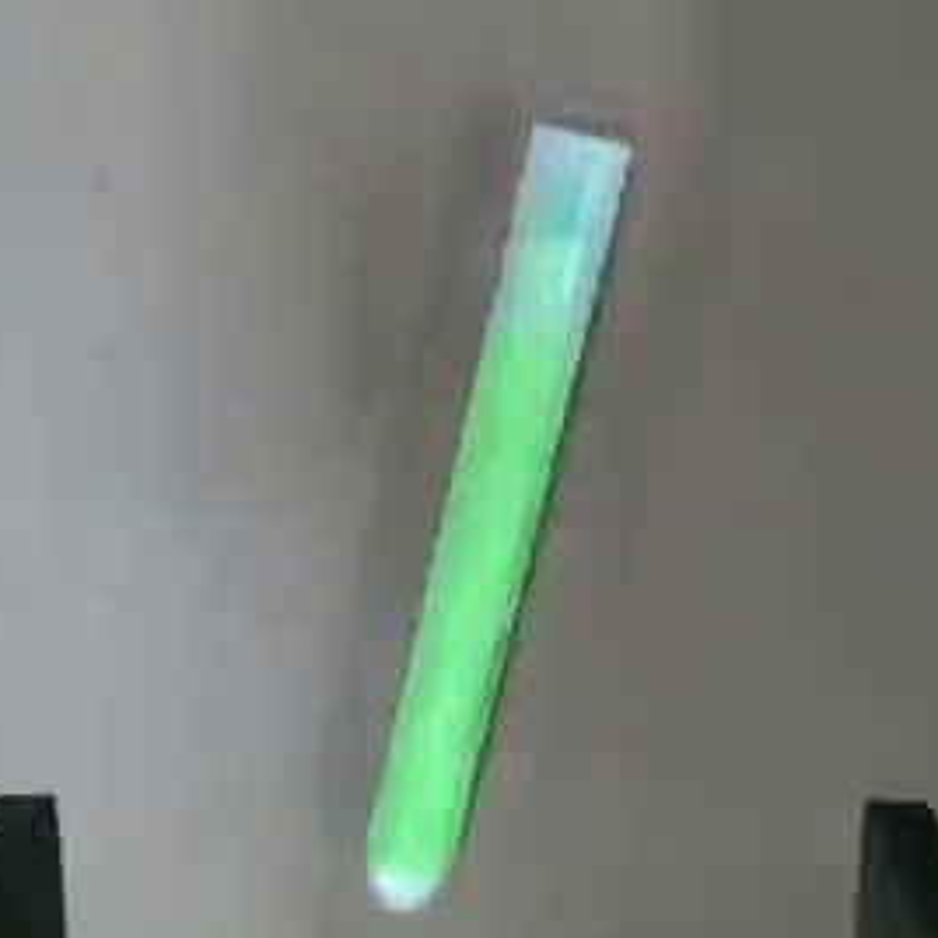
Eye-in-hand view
Lengthwise, the pen comes in at around 13.5 cm.
Width-wise, the pen comes in at 1.7 cm.
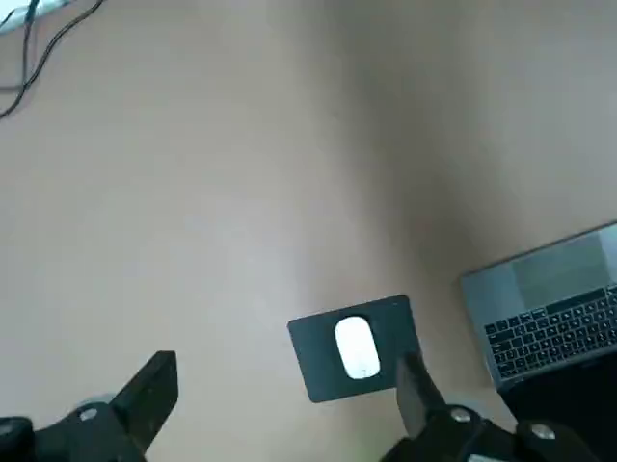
Width-wise, the white mouse comes in at 6.0 cm.
